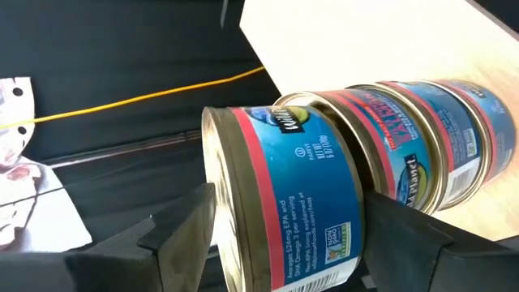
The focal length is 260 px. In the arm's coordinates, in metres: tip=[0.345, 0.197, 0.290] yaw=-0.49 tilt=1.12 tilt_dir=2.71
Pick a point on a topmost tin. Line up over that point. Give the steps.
Topmost tin: pixel (283, 212)
Where the gripper would land: (490, 137)
Error right in the image ~ 0.019 m (measured in the arm's xy plane; from this camera angle, the point appears left of the landing spot)
Error up in the image ~ 0.008 m (measured in the arm's xy plane; from this camera angle, the point appears below the landing spot)
Image right, in the arm's axes = (cos(yaw), sin(yaw)) = (cos(-0.49), sin(-0.49)) = (0.882, -0.471)
Image up, in the arm's axes = (-sin(yaw), cos(yaw)) = (0.471, 0.882)
Move = error right * image right + error up * image up = 0.019 * (0.882, -0.471) + 0.008 * (0.471, 0.882) = (0.021, -0.002) m
New position = tip + move = (0.345, 0.197) + (0.021, -0.002) = (0.366, 0.195) m
Length of the move = sqrt(0.021**2 + (-0.002)**2) = 0.021 m
Lined up before the move (within 0.02 m)? 0.021 >= 0.02, so no
